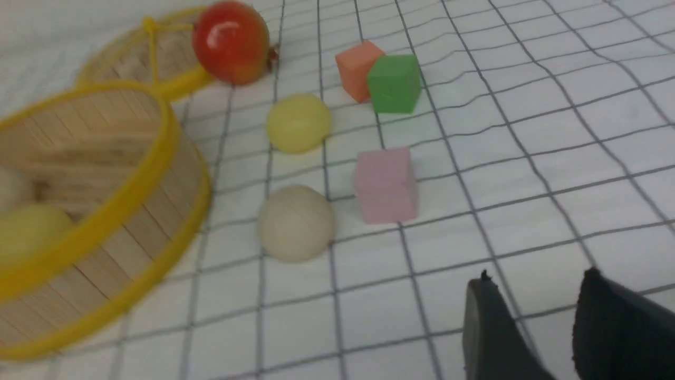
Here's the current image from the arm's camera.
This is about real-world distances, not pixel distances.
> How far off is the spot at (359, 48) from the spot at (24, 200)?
about 12.1 inches
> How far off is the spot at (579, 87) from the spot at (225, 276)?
about 11.9 inches
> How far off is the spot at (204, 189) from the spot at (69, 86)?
about 14.8 inches
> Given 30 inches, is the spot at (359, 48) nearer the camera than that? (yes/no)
yes
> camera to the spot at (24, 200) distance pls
about 15.0 inches
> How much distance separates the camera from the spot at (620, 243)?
about 10.5 inches
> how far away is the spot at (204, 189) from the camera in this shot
about 15.2 inches
